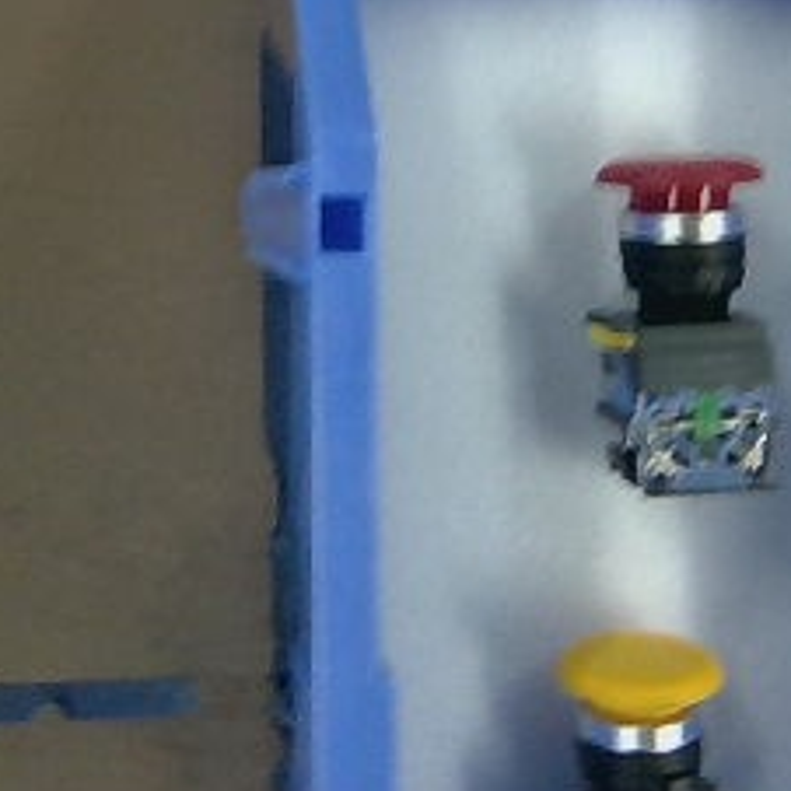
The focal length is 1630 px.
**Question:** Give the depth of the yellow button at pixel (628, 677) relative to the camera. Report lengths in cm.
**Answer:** 37.6 cm

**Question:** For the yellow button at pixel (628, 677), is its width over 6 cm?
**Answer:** Nope

